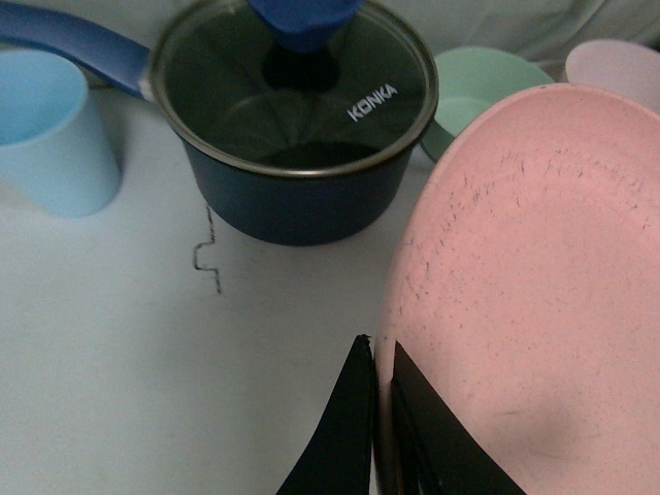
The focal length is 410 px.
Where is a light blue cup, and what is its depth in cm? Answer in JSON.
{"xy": [56, 154], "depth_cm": 22.7}
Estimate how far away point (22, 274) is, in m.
0.264
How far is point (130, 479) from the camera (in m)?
0.213
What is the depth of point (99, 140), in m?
0.255
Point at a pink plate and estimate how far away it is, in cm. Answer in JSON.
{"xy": [523, 298], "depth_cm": 14.0}
